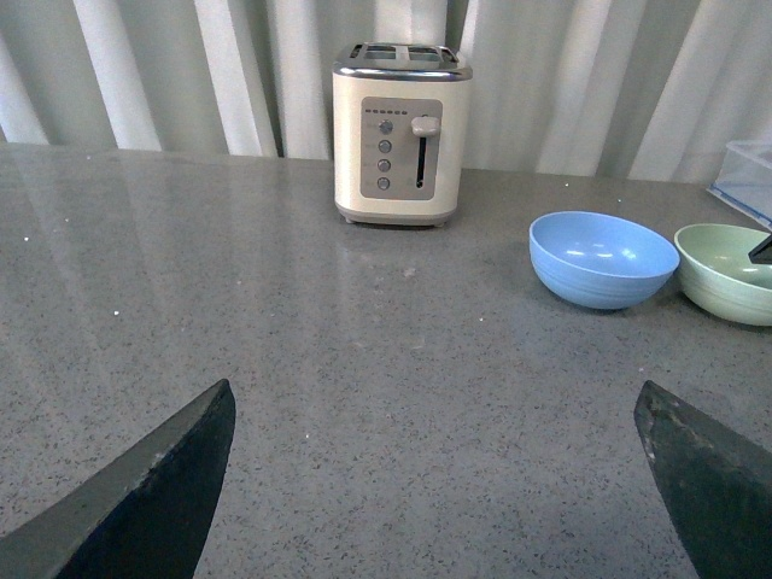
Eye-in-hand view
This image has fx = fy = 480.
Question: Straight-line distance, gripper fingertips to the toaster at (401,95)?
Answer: about 44.5cm

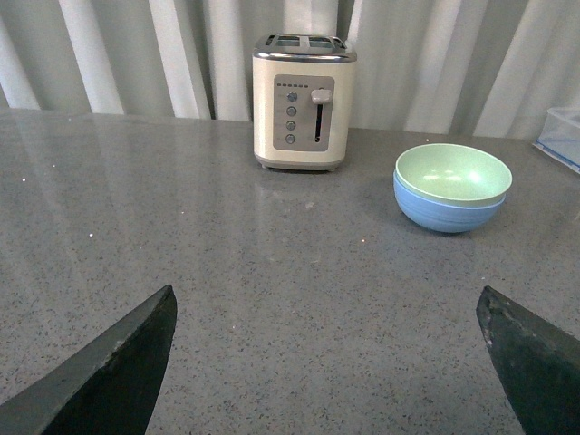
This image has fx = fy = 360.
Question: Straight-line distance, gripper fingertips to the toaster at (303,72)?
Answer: about 44.7cm

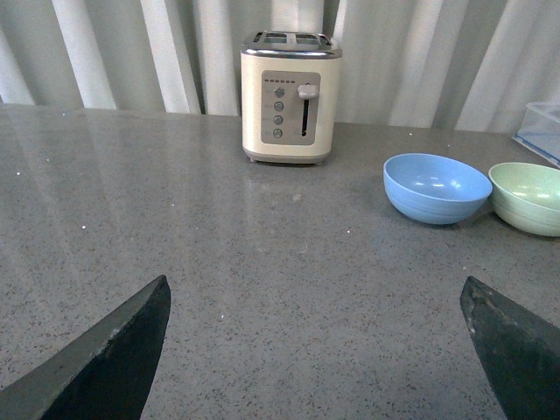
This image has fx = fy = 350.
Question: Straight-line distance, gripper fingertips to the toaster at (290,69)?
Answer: about 44.5cm

